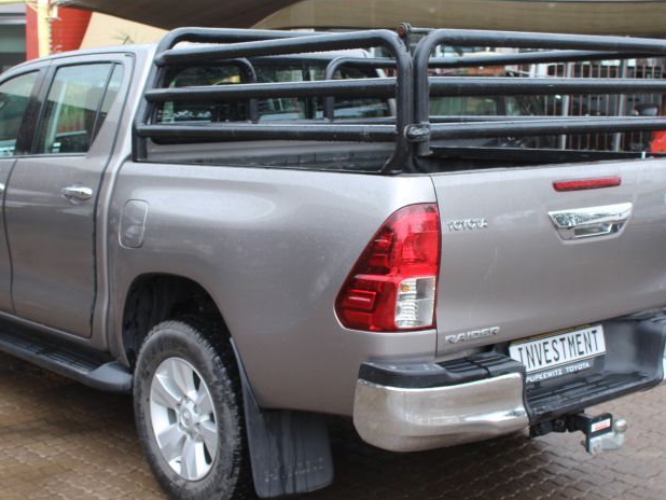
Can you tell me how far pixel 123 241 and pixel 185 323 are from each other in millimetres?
516

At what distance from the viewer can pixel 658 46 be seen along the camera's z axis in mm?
4019

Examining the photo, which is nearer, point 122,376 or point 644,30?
point 122,376

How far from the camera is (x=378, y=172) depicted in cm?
328

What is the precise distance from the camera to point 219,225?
3.67 meters

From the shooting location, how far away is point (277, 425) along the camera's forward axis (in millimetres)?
3660

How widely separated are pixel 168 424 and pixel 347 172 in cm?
146

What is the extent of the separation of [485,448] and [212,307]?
5.52 ft

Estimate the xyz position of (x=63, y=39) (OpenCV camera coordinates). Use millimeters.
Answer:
(-4420, -3450, 15712)

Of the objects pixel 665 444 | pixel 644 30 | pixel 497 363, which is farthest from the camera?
pixel 644 30

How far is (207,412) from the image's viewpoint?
383cm

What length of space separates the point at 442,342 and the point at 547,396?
616 mm

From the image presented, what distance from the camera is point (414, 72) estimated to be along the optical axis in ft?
10.4

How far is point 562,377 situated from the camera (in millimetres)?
3701

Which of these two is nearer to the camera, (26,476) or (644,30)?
(26,476)

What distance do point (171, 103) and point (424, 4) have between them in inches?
288

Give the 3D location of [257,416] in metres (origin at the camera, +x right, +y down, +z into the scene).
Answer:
(-0.29, 0.63, 3.62)

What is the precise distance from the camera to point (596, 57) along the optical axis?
15.0 feet

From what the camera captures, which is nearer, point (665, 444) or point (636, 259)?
point (636, 259)

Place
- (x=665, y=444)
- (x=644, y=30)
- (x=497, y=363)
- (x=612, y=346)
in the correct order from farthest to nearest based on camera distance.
(x=644, y=30) → (x=665, y=444) → (x=612, y=346) → (x=497, y=363)

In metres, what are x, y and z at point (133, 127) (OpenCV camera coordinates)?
(-0.89, -0.55, 4.29)

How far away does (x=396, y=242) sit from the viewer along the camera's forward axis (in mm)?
3132

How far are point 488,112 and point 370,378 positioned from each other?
8304 millimetres
